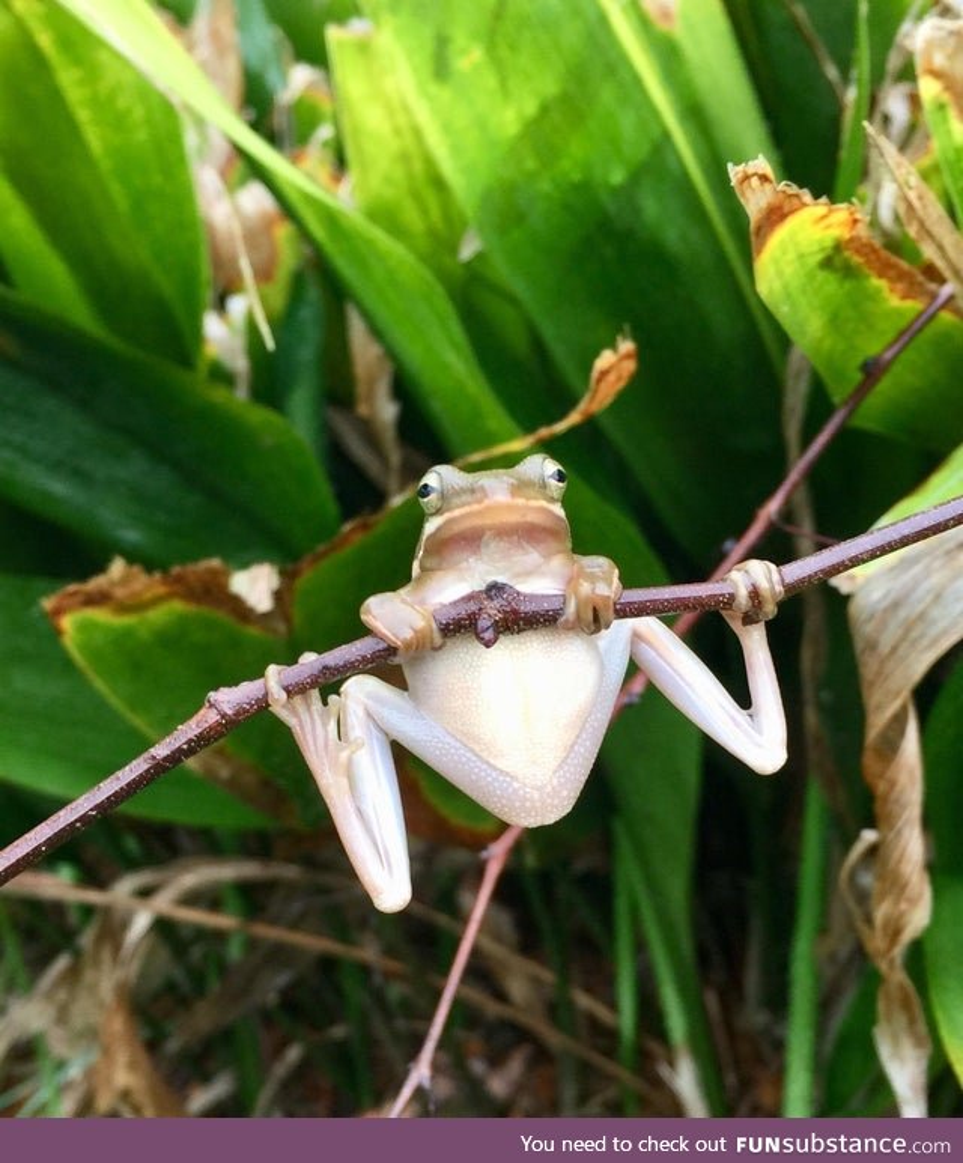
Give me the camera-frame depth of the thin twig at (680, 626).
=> 24.4cm
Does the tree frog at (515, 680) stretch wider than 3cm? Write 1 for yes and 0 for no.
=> 1
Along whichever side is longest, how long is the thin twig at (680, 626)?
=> 14.0cm
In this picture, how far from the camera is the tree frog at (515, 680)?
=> 19.5cm
